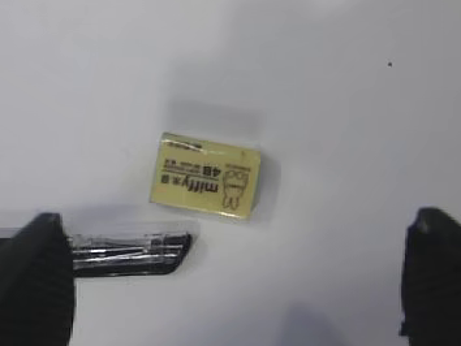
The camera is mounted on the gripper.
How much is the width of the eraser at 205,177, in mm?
Roughly 22 millimetres.
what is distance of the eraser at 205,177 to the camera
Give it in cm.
Around 19.9 centimetres.
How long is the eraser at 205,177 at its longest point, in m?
Approximately 0.033 metres.
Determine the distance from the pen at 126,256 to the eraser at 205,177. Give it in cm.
They're about 3.5 centimetres apart.
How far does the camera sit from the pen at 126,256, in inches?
7.9 inches from the camera.
